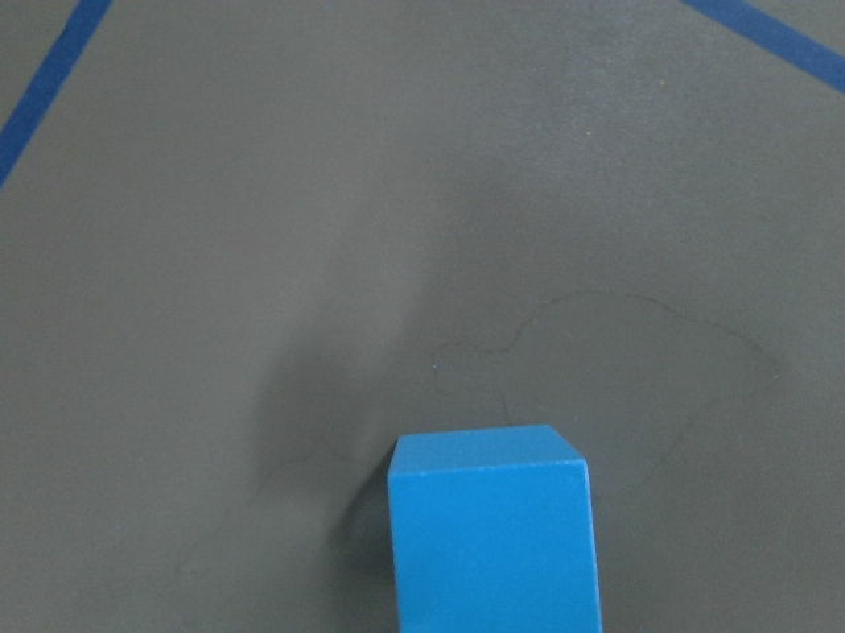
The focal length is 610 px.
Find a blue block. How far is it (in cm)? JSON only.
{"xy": [491, 514], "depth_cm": 13.8}
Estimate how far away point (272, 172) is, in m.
0.207
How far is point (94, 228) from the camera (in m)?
0.209
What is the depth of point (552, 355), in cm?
20.3
